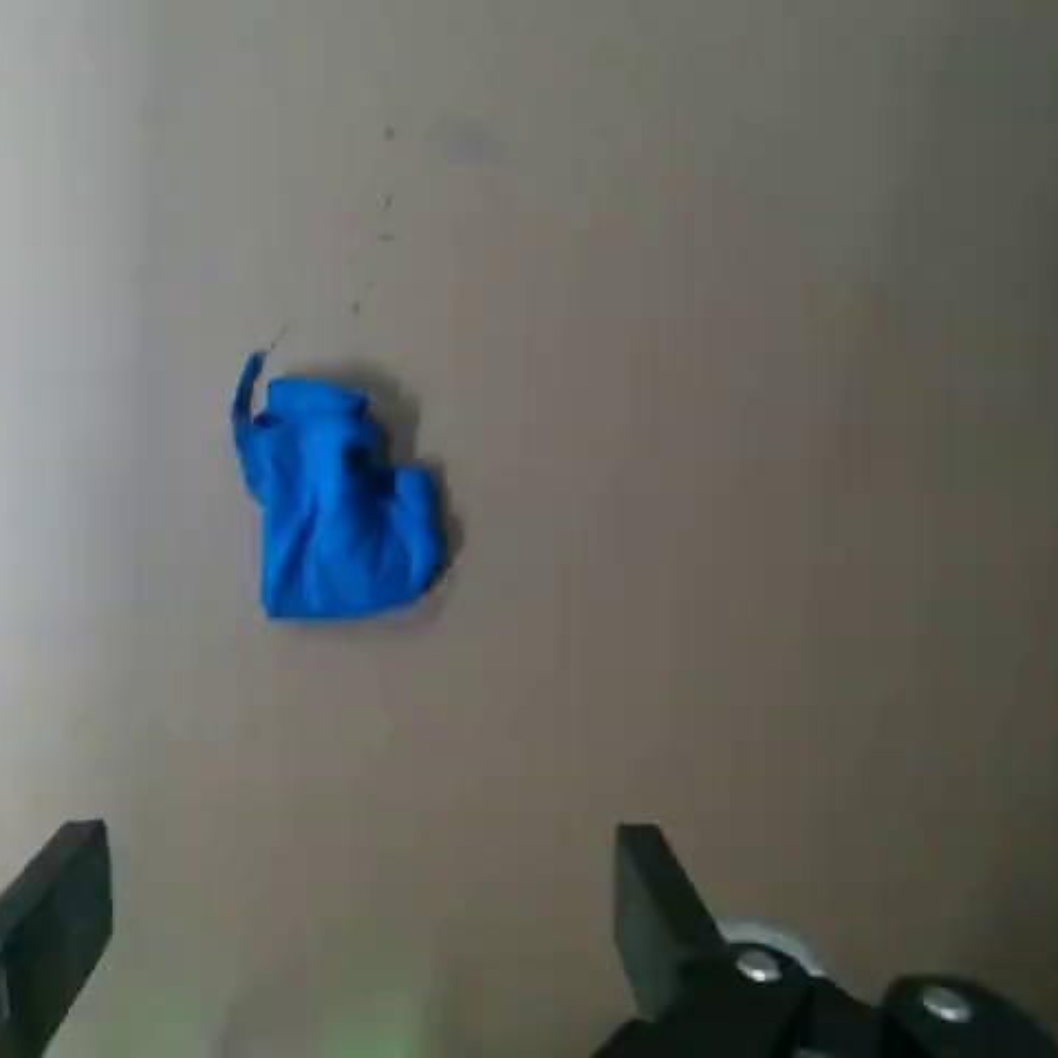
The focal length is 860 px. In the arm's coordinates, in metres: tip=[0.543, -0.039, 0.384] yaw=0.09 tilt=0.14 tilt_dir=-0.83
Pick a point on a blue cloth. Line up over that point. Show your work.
Blue cloth: at (351, 523)
Spot straight below the gripper: (351, 495)
Offset right in the picture ≈ -0.001 m
Offset up in the picture ≈ -0.017 m
Picture right, in the arm's axes = (cos(yaw), sin(yaw)) = (cos(0.09), sin(0.09)) = (0.996, 0.090)
Picture up, in the arm's axes = (-sin(yaw), cos(yaw)) = (-0.090, 0.996)
Move = offset right · picture right + offset up · picture up = -0.001 · (0.996, 0.090) + (-0.017) · (-0.090, 0.996) = (0.001, -0.017) m
New position = tip + move = (0.543, -0.039) + (0.001, -0.017) = (0.544, -0.056) m
Distance to move = √(0.001² + (-0.017)²) = 0.017 m
Already lined up (within 0.02 m)? 0.017 < 0.02, so yes
